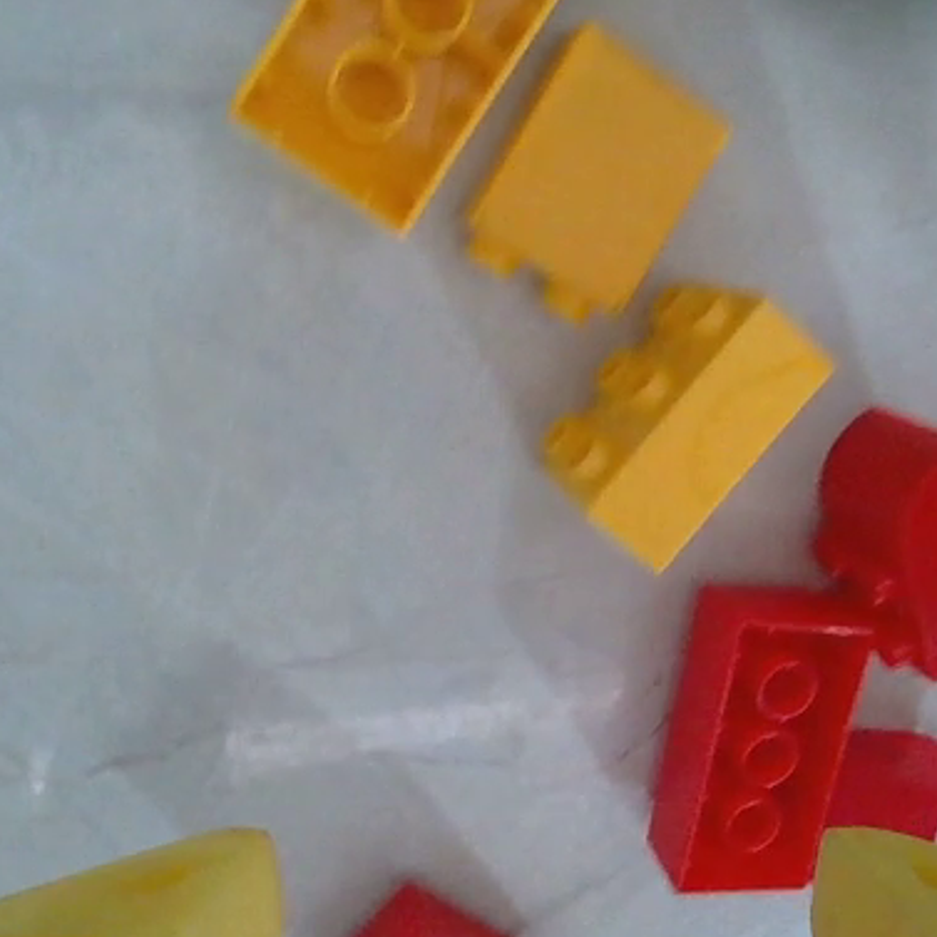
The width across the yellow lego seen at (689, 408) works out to 3.3 cm.
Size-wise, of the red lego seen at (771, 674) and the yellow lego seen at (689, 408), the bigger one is the red lego.
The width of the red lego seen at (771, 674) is 3.6 cm.
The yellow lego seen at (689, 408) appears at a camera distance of 16.5 cm.
